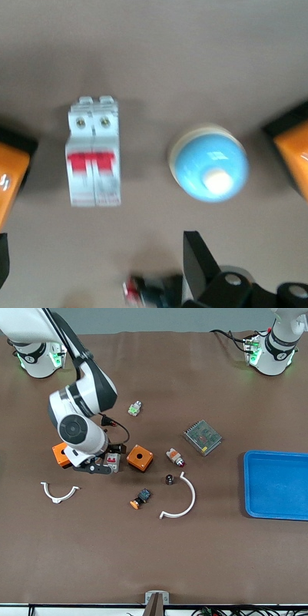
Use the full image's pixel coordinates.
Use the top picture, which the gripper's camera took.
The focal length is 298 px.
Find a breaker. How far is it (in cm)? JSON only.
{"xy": [93, 162], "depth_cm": 19.8}
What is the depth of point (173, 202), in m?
0.288
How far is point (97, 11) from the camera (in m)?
0.226
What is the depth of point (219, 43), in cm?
23.4
